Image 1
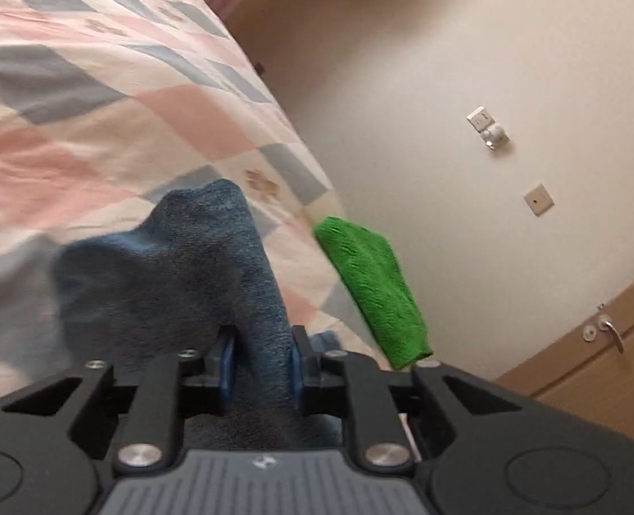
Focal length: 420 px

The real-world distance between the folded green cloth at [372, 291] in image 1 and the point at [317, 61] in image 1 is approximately 1.55 m.
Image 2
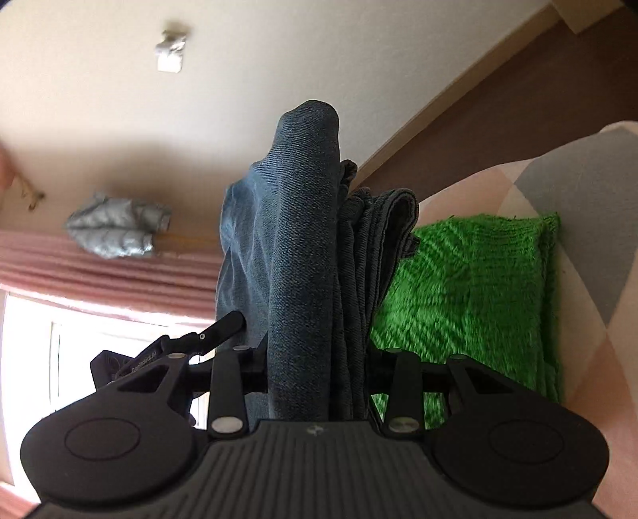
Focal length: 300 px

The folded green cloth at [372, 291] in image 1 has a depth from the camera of 0.70 m.
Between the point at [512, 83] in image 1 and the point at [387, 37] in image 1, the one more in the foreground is the point at [512, 83] in image 1.
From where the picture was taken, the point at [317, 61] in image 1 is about 1.89 m away.
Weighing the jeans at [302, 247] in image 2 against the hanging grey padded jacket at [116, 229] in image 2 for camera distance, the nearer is the jeans.
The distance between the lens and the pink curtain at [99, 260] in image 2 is 1.49 m.
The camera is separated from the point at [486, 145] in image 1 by 1.53 m.
